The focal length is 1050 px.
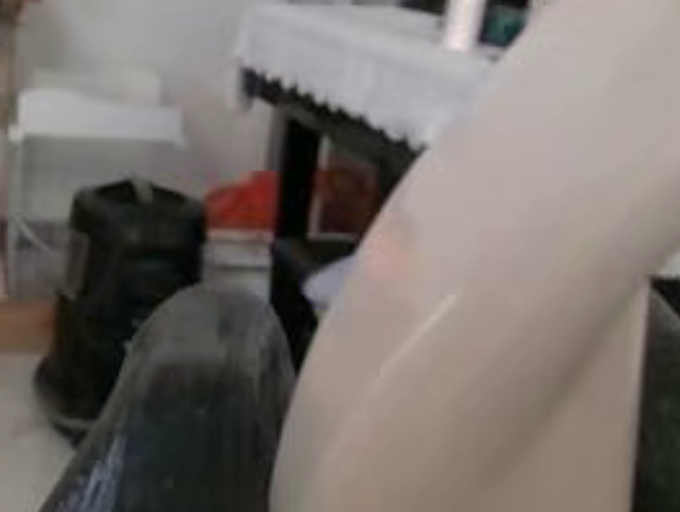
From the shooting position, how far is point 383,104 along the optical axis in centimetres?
131.7

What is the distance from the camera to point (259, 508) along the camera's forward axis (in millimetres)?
64

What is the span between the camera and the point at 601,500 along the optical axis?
0.060m

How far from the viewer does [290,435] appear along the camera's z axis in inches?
2.43

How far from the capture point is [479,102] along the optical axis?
7.5cm
